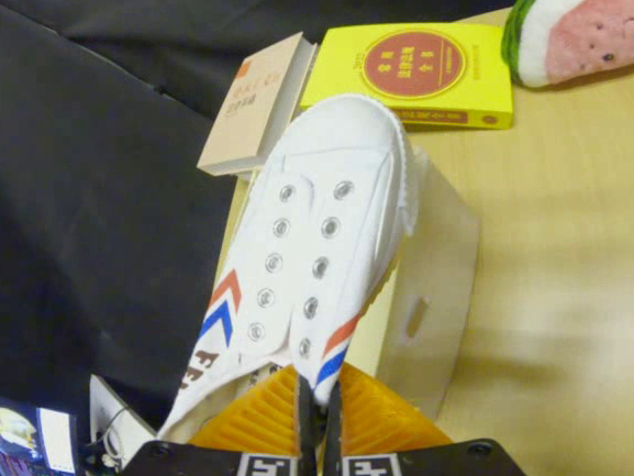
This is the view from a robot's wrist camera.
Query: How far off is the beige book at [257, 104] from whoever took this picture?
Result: 48.3 centimetres
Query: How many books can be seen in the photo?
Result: There are two books.
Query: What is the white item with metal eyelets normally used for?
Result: It is a shoe, normally worn on the foot for walking.
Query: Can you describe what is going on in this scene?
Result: A white canvas shoe with red and blue stripes is near the orange fingers of a gripper, above a pale box on a light wooden surface. Books and part of a watermelon-like plush are at the far end. Black cloth covers much of the left side.
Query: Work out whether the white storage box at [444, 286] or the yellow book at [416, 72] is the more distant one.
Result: the yellow book
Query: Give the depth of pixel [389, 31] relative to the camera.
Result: 40.8 centimetres
